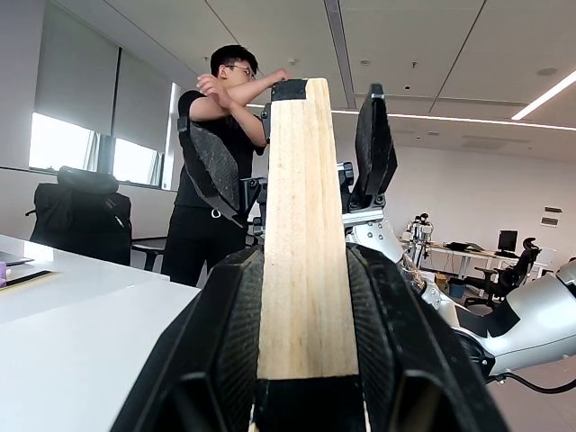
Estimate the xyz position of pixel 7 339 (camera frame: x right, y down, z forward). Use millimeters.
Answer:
(-459, 167, 423)

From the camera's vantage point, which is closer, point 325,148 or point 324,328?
point 324,328

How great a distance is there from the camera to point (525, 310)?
290 millimetres

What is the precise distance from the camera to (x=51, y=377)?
1.192 feet

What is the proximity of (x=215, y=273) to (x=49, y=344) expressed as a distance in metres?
0.54

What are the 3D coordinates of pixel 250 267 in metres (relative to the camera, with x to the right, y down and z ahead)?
(-0.014, 0.010, 0.078)

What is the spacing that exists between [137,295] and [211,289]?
28.29 inches

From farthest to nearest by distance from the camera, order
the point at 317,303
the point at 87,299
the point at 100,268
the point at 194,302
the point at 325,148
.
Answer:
the point at 100,268 → the point at 87,299 → the point at 325,148 → the point at 317,303 → the point at 194,302

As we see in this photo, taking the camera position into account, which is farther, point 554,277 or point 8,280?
point 8,280

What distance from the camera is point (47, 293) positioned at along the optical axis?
605 mm

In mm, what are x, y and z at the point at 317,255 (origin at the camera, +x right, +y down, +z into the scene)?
(7, 7, 93)

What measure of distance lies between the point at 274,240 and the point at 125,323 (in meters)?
0.57

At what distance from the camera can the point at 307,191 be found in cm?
10.9

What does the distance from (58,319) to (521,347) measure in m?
0.72

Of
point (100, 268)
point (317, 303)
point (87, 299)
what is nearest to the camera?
point (317, 303)

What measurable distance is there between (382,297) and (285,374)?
37mm

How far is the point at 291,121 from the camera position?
13.0cm

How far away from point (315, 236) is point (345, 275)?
0.02 m

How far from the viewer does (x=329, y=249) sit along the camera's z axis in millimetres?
94

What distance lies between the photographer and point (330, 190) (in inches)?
4.24

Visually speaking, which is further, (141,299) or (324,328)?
(141,299)

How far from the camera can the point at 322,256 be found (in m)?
0.09

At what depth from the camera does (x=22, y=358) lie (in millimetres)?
387
